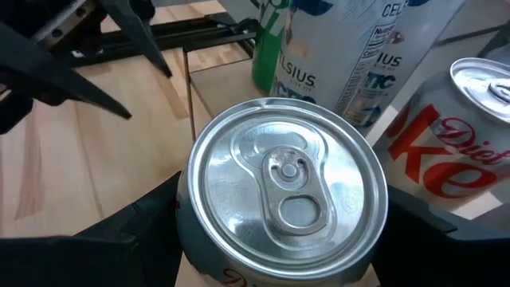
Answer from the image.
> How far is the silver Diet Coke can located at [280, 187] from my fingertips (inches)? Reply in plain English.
The gap between the jaw tips and the silver Diet Coke can located at [280, 187] is about 2 inches.
